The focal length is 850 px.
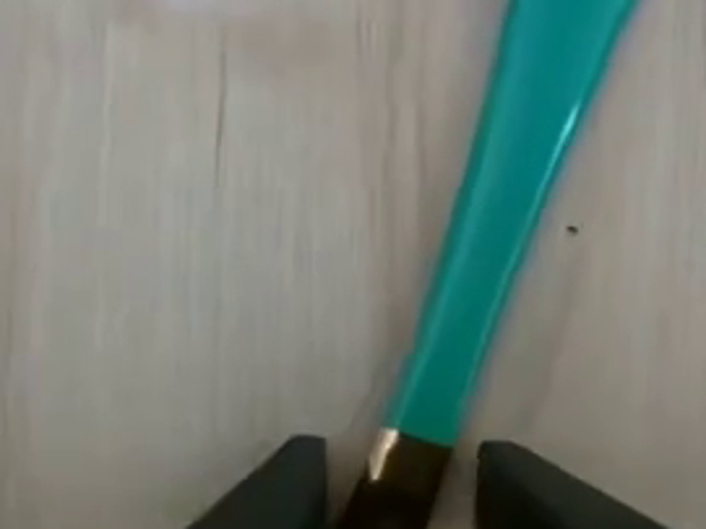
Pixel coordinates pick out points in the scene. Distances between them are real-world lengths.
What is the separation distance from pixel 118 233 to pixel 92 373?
17 millimetres

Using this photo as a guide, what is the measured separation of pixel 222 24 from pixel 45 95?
2.3 cm

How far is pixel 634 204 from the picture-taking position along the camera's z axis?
10.3 centimetres

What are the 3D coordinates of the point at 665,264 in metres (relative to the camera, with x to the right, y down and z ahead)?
(0.037, 0.000, 0.102)

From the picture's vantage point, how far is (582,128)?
104 millimetres

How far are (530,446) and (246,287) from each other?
38mm

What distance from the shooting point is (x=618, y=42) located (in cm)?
10.6

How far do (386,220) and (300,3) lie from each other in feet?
0.09

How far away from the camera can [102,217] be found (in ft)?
0.33

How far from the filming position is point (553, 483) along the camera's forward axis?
87mm

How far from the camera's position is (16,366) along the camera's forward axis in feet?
0.33

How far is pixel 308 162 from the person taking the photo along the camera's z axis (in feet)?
0.33

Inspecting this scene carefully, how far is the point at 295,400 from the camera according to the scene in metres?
0.10

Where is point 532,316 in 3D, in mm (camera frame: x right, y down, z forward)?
(21, 6, 100)

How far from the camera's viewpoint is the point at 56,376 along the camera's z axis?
0.323 ft

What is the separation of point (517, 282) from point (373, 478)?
0.093 ft

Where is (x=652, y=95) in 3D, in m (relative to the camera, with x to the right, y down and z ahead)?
(0.036, -0.020, 0.105)

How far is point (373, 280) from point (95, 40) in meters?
0.04
